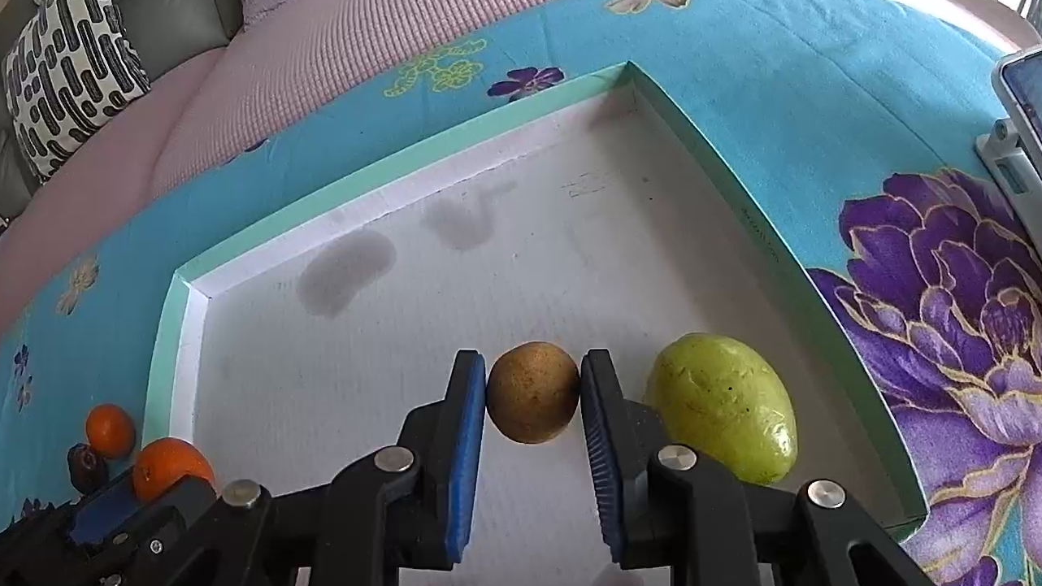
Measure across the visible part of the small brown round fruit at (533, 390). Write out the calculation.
Physical size ≈ 2.7 cm
Endpoints: (533, 341), (533, 444)
Size in pixels = 444 − 341 = 103 px
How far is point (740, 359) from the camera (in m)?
0.128
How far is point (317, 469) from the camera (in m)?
0.182
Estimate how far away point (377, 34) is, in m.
0.432
